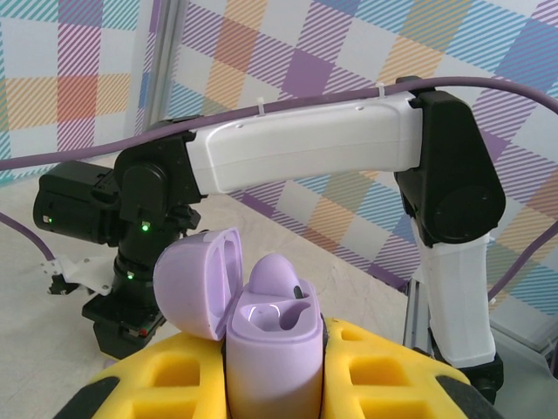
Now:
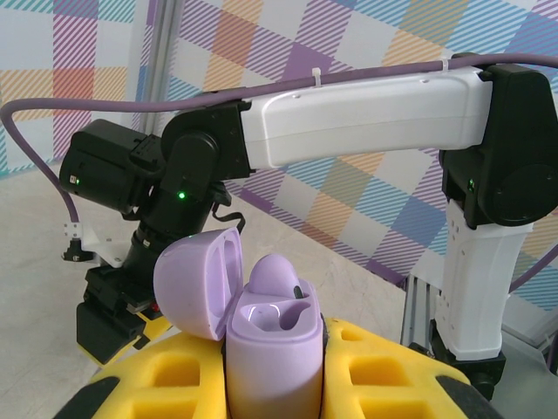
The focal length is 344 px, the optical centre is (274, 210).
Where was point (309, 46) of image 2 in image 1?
[310, 52]
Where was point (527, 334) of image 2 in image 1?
[530, 339]
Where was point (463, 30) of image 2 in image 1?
[463, 37]
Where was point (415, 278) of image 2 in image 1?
[417, 282]
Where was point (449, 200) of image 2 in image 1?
moved
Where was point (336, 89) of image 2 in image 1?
moved
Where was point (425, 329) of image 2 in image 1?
[427, 334]
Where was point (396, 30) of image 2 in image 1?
[396, 36]
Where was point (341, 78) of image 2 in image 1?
moved
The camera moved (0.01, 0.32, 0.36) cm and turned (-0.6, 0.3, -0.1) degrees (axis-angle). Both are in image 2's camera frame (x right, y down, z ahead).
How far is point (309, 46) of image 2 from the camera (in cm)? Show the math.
In image 1: (310, 52)
Lens distortion: small
With the camera's turn undone = (310, 52) rotated by (0.6, -0.3, 0.1) degrees = (309, 48)
Shift in y = 48 - 46 = 2 px, too small to triangulate
Depth ≈ 68.0 cm
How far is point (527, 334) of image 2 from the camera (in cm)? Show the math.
In image 1: (530, 339)
Lens distortion: small
With the camera's turn undone = (530, 339) rotated by (0.6, -0.3, 0.1) degrees = (526, 335)
Shift in x = 526 - 527 = -1 px, too small to triangulate
Depth ≈ 71.6 cm
